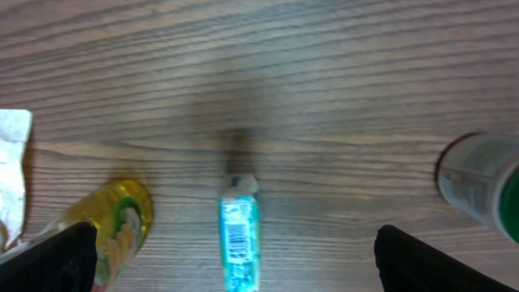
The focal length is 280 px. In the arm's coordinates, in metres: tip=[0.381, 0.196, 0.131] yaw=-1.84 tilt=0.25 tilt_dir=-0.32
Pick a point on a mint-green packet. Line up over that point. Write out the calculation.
Mint-green packet: at (238, 203)
Going straight down, the gripper lands at: (240, 150)
Gap right in the image ~ -0.002 m
Gap up in the image ~ -0.024 m
Image right, in the arm's axes = (cos(yaw), sin(yaw)) = (cos(-1.84), sin(-1.84)) = (-0.266, -0.964)
Image up, in the arm's axes = (-sin(yaw), cos(yaw)) = (0.964, -0.266)
Move = gap right * image right + gap up * image up = -0.002 * (-0.266, -0.964) + (-0.024) * (0.964, -0.266) = (-0.023, 0.008) m
New position = tip + move = (0.381, 0.196) + (-0.023, 0.008) = (0.358, 0.204) m
Length of the move = sqrt((-0.023)**2 + 0.008**2) = 0.024 m
Lined up already (within 0.02 m)? 0.024 >= 0.02, so no
